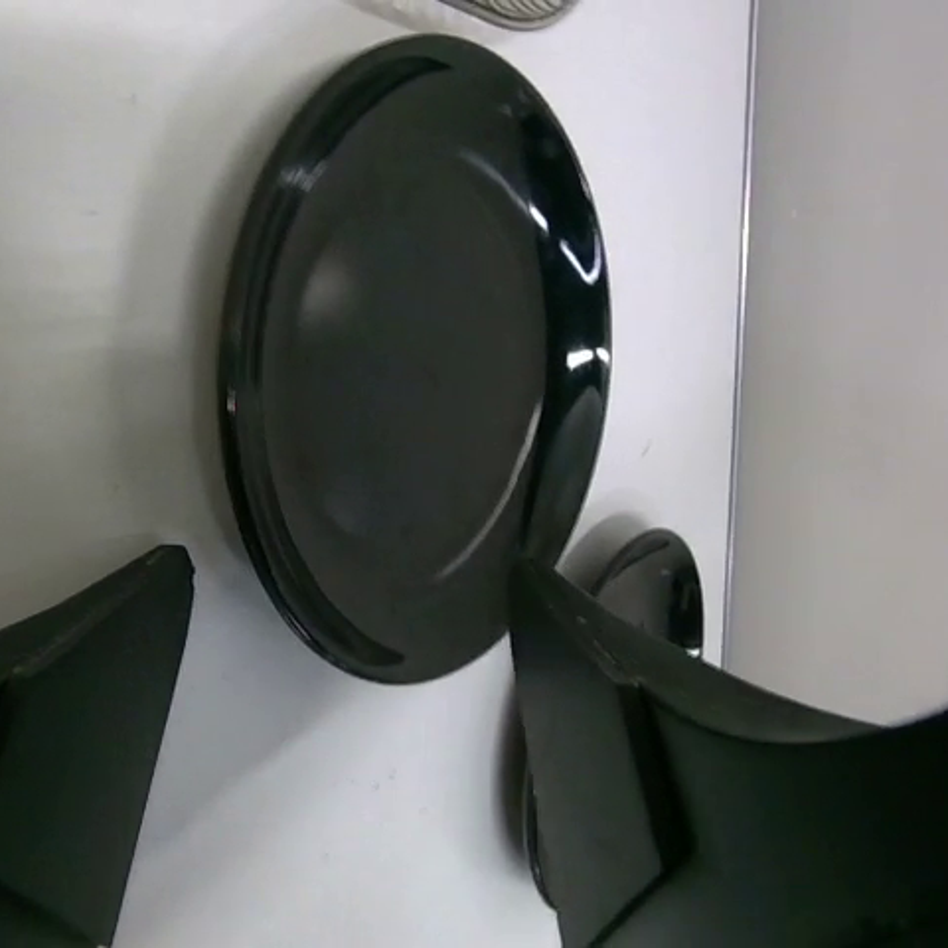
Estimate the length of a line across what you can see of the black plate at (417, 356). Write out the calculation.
Real size ≈ 14.1 cm
Edge pixels: (414, 38), (414, 680)
Apparent size = 680 - 38 = 642 px
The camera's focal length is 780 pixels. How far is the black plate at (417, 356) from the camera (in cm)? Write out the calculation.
Depth = focal length * real size / apparent size = 780 * 14.1 / 642 = 17.1 cm
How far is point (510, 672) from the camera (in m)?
0.257
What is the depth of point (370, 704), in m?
0.202
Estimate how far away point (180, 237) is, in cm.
14.1
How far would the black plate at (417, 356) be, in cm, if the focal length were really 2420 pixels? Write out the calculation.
Depth = focal length * real size / apparent size = 2420 * 14.1 / 642 = 53.1 cm
